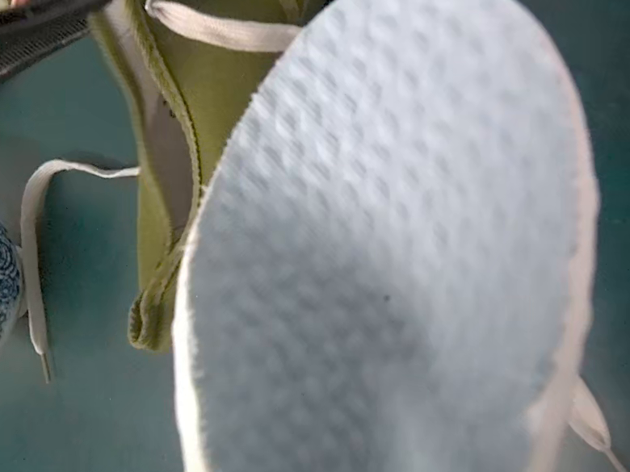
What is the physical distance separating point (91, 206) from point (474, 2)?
314mm

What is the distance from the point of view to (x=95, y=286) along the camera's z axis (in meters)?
0.338

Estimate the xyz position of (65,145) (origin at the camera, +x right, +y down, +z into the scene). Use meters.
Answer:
(-0.167, -0.057, 0.357)

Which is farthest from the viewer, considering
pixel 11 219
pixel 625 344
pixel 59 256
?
pixel 11 219

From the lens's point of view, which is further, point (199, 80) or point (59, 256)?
point (59, 256)

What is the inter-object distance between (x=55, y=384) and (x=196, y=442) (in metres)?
0.328

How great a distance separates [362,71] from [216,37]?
141 mm

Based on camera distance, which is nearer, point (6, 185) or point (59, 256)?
point (59, 256)

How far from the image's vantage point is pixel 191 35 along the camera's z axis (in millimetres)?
203

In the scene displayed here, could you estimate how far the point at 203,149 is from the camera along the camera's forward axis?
0.208 m

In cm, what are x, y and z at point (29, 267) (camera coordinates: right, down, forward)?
(-19.5, 1.9, 36.8)

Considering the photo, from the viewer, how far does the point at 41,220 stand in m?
0.372

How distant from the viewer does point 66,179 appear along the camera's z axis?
1.167 feet

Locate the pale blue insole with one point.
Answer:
(377,271)

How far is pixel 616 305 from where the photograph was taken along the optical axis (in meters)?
0.192

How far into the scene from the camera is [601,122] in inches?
7.65

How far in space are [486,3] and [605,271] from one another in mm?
150

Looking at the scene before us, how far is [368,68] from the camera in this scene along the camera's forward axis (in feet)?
0.257
